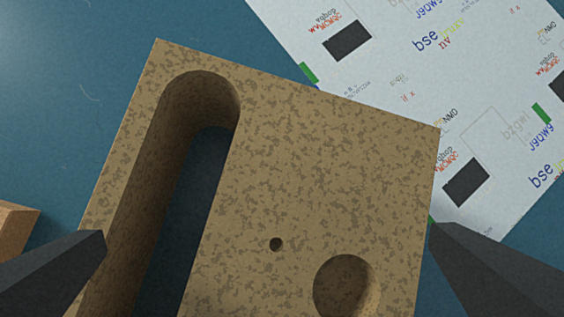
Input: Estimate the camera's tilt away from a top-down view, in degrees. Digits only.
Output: 14
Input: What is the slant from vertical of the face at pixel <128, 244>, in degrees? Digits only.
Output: 0
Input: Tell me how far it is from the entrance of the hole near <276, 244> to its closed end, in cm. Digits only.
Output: 0.5
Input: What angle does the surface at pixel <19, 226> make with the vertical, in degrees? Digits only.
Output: 0
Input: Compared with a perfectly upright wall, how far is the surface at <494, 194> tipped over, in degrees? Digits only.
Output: 90
